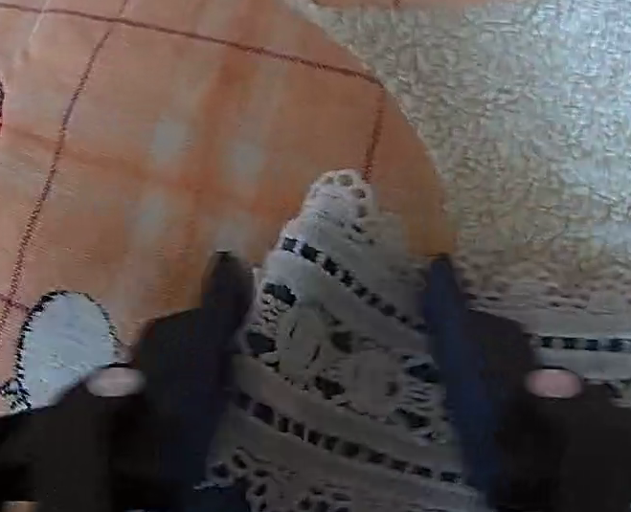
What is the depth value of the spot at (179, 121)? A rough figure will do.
14 cm
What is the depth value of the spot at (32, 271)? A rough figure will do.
13 cm
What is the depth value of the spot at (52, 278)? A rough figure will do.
13 cm
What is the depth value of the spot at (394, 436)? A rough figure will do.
11 cm
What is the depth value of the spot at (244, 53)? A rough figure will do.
14 cm
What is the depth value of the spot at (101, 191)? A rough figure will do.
13 cm
